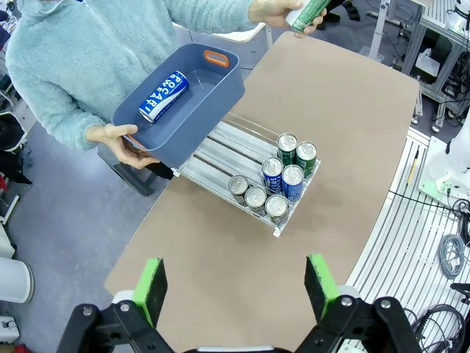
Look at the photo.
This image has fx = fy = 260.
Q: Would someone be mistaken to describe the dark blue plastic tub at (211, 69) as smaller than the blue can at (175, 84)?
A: yes
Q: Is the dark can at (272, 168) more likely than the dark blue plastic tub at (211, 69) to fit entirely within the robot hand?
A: yes
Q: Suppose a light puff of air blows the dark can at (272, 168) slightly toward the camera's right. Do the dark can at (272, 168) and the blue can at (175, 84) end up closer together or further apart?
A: further apart
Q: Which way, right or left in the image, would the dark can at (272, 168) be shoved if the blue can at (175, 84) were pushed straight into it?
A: right
